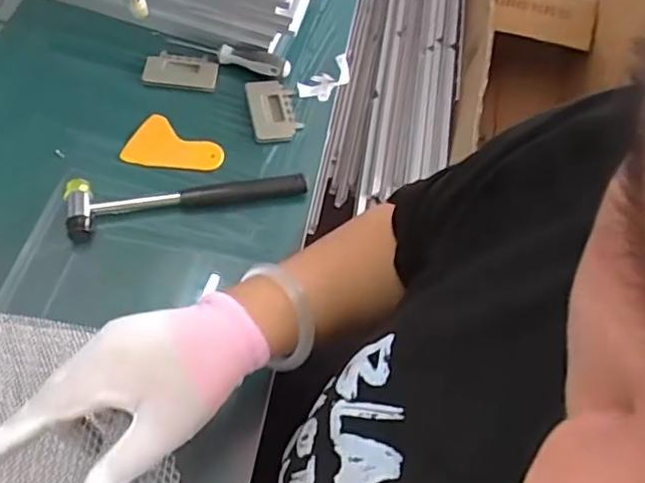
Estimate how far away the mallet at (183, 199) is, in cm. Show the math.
Edges: (65, 226), (302, 174)
Actual span: about 25.0 cm
Span in the image = sqrt((302 - 65)^2 + (226 - 174)^2) = 243 px
Focal length: about 600 px
Depth = focal length * actual span / span in the image = 600 * 25.0 / 243 = 61.7 cm
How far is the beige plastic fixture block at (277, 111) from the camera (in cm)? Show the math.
Edges: (267, 81), (280, 142)
Actual span: about 7.3 cm
Span in the image = sqrt((280 - 267)^2 + (142 - 81)^2) = 62 px
Depth = focal length * actual span / span in the image = 600 * 7.3 / 62 = 70.6 cm
